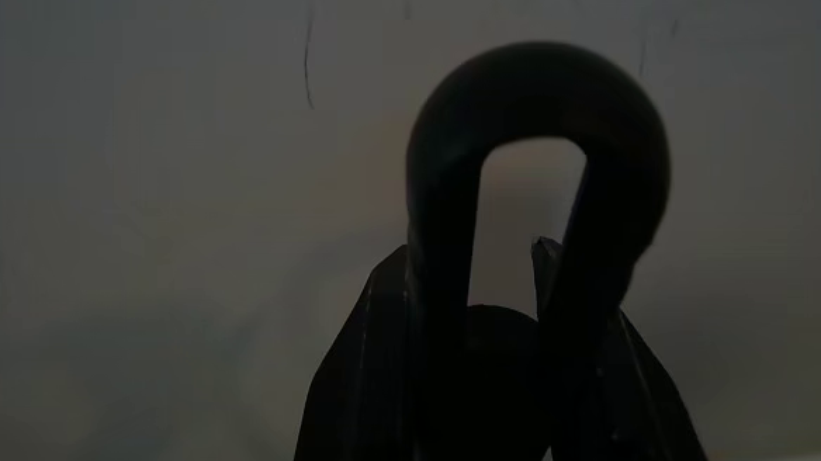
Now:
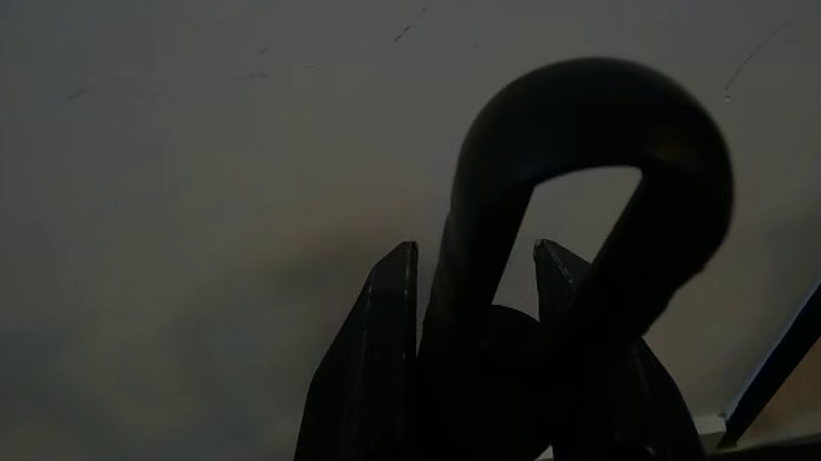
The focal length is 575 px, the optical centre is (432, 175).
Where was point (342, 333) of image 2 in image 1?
on the gripper
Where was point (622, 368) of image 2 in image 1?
on the gripper
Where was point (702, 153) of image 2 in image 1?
on the gripper
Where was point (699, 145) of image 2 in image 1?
on the gripper
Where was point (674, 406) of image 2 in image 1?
on the gripper
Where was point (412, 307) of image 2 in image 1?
on the gripper
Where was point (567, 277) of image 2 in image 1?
on the gripper
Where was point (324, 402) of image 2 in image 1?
on the gripper
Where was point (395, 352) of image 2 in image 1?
on the gripper
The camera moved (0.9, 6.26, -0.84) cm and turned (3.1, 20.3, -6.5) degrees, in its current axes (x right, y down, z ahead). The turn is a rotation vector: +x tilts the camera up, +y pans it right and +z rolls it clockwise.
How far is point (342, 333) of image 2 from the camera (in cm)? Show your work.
In image 1: it moves with the camera, so can't triangulate
Depth by eye ≈ 7.7 cm
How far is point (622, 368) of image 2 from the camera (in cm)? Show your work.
In image 1: it moves with the camera, so can't triangulate
Depth by eye ≈ 7.3 cm
